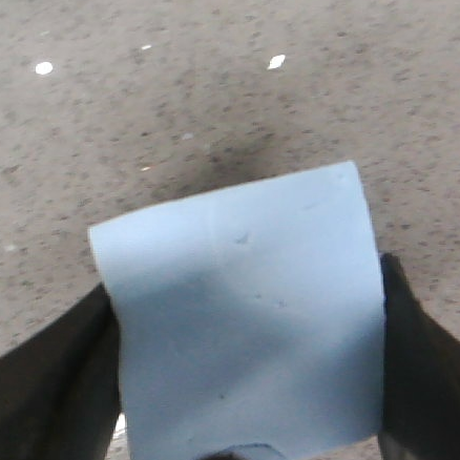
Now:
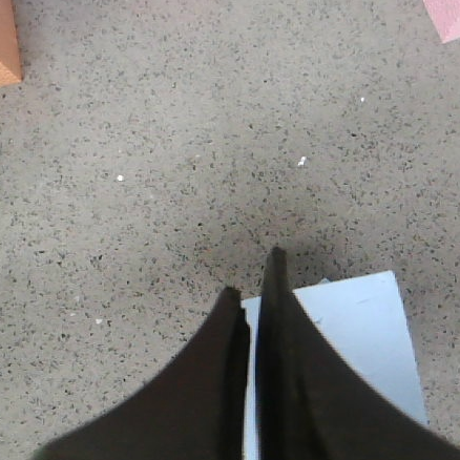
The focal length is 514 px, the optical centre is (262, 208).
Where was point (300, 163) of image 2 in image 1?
[274, 65]
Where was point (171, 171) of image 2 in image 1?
[110, 64]
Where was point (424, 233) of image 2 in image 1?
[413, 159]
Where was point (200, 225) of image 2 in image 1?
[144, 135]
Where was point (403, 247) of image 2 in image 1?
[387, 174]
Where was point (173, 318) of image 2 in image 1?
hidden
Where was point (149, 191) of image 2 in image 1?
[81, 88]
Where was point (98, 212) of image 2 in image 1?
[13, 111]
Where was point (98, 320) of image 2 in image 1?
[9, 247]
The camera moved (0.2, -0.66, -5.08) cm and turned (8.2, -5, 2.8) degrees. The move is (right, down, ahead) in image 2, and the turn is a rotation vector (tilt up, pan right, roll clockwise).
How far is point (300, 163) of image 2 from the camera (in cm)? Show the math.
In image 1: (274, 65)
Lens distortion: small
Corrected for the turn = (274, 65) rotated by (-8.2, 5, -2.8) degrees = (313, 140)
Disparity in y = 140 - 163 = -23 px
Pixels from centre = 140 - 208 = -68 px
Depth = (focal length * move down - pixels from centre * move ahead) / disparity = (514 * (-0.66) - (-68) * (-5.08)) / (-23) = (-339.24 - 345.44) / (-23) = -684.68 / (-23) = 29.8 cm
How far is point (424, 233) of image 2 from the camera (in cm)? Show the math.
In image 1: (413, 159)
Lens distortion: small
Corrected for the turn = (413, 159) rotated by (-8.2, 5, -2.8) degrees = (462, 224)
Disparity in x = 462 - 424 = 38 px
Pixels from centre = 462 - 262 = 200 px
Depth = (focal length * move right - pixels from centre * move ahead) / disparity = (514 * 0.2 - 200 * (-5.08)) / 38 = (102.8 - (-1016)) / 38 = 1118.8 / 38 = 29.4 cm
